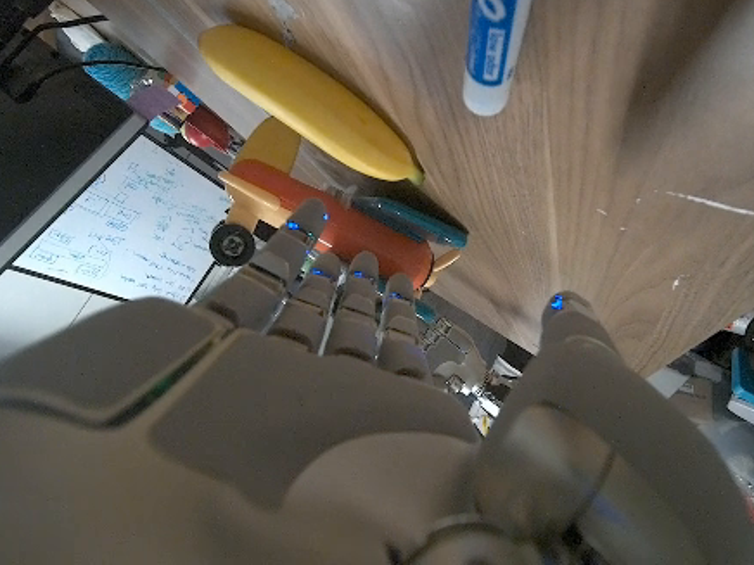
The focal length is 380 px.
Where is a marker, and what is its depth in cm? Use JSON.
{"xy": [493, 78], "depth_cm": 12.9}
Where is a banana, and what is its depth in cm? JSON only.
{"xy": [279, 80], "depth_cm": 23.8}
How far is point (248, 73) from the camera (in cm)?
24.2
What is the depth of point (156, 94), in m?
0.616
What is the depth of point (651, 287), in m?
0.243
